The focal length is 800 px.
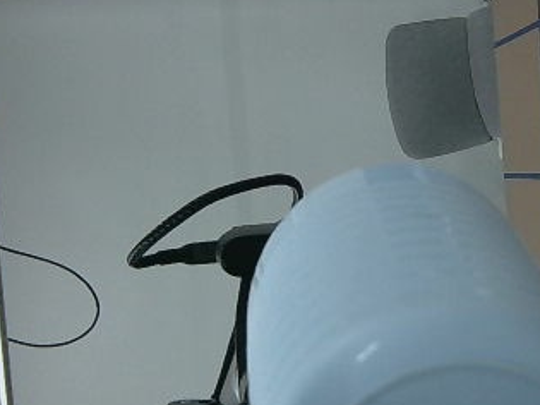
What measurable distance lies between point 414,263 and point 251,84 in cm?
236.9

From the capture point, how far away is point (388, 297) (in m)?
0.117

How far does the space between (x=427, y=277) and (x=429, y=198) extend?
3.1 cm

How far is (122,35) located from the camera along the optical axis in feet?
8.068

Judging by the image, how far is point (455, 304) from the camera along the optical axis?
0.367 ft

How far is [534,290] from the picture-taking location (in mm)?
121

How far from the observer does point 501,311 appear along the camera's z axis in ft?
0.366

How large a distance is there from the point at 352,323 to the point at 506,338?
0.022 metres

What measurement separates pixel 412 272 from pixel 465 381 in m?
0.021

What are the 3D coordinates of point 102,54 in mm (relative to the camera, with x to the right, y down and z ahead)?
(-501, -447, 2467)

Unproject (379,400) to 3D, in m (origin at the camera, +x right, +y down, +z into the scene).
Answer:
(0.015, 0.027, 0.107)

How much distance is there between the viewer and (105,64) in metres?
2.469

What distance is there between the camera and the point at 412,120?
7.059ft

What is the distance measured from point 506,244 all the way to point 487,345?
34 millimetres

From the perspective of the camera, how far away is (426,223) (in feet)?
0.450

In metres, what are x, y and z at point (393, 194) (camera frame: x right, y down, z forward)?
(0.023, -0.001, 0.150)

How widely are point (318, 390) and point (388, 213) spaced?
0.142 ft

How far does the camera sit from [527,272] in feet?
0.421
